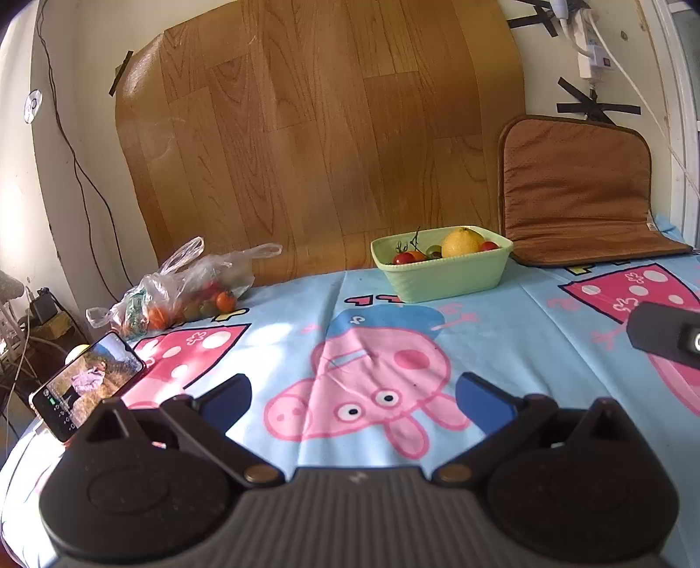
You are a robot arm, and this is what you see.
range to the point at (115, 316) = 44.0 cm
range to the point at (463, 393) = 13.3 cm
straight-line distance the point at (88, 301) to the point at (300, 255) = 50.4 cm
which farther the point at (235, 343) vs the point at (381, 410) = The point at (235, 343)
